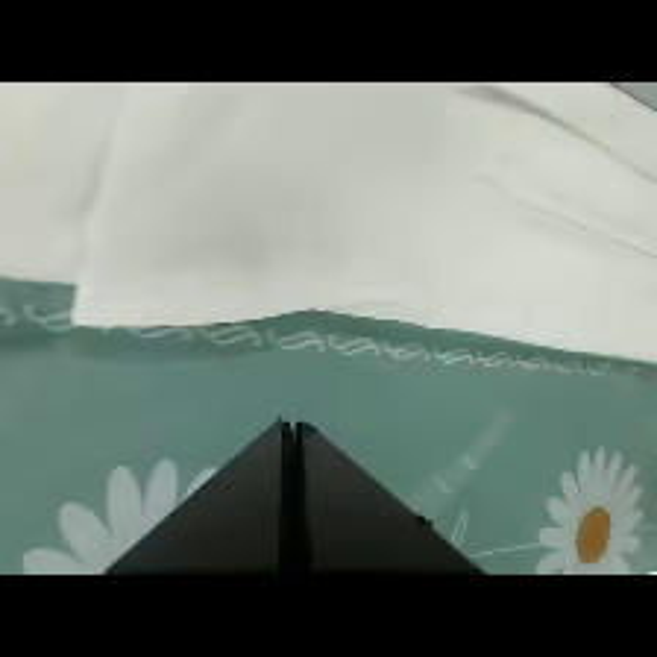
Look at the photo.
**Question:** What's the camera depth reading for the spot at pixel (139,121), in mm?
**Answer:** 266 mm

**Question:** Please estimate how far the spot at pixel (514,127) lies from the spot at pixel (285,309). Use mm.
**Answer:** 178 mm

**Question:** Could you estimate how far the spot at pixel (514,127) is from the camera, in mm?
**Answer:** 388 mm

**Question:** What's the distance from my viewpoint to the spot at pixel (274,385), in mm?
**Answer:** 313 mm

**Question:** At what distance from the camera does the spot at pixel (92,359) appear, in mm?
**Answer:** 264 mm

**Question:** How far does the spot at pixel (335,230) lie from the point of view of this shot, in mm?
**Answer:** 325 mm

**Question:** Let me know the depth of the spot at pixel (329,136). Use mm.
**Answer:** 318 mm

